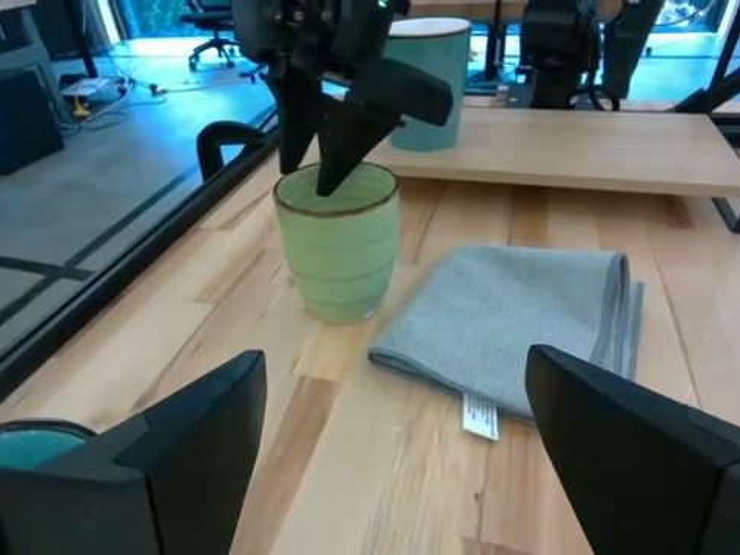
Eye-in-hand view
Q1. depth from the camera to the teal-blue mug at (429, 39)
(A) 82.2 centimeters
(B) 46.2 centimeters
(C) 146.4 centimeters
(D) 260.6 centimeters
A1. (B) 46.2 centimeters

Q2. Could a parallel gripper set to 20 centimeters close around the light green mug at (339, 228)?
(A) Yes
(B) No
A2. (A) Yes

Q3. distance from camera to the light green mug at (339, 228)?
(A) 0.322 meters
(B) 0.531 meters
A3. (A) 0.322 meters

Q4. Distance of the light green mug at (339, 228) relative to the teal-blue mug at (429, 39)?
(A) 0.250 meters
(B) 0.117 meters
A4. (A) 0.250 meters

